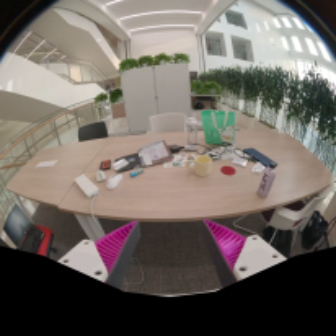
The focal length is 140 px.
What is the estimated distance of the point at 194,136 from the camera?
1043mm

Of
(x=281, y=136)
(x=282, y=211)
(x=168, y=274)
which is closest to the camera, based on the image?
(x=282, y=211)

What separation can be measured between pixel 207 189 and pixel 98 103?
3.629 metres

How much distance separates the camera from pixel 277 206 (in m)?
0.519

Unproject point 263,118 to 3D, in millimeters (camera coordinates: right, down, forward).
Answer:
(2530, -1322, 2982)

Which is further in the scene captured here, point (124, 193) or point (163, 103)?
point (163, 103)

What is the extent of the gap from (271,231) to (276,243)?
6.67 inches

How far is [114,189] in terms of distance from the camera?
0.714 m

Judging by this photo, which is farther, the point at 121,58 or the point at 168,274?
the point at 121,58

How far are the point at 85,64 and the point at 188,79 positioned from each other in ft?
15.315

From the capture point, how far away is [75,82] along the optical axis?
3.537 meters

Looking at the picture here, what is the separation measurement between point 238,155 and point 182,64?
2824 mm

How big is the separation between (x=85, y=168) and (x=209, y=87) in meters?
3.224

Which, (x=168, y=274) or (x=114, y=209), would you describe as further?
(x=168, y=274)

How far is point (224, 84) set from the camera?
13.981 feet

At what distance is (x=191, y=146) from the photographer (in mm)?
1047

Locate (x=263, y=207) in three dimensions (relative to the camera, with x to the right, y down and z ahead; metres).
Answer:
(0.432, 0.183, 0.521)

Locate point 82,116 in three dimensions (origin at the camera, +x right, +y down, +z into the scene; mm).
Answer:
(-3090, -1838, 4201)

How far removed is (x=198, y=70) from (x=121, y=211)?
25.146 ft

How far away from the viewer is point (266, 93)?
2.416 meters

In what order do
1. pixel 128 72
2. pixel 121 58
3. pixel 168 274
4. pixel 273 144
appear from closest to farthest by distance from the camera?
1. pixel 168 274
2. pixel 273 144
3. pixel 128 72
4. pixel 121 58

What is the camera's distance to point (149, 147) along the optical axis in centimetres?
104.3

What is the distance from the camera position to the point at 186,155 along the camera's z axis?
958 mm
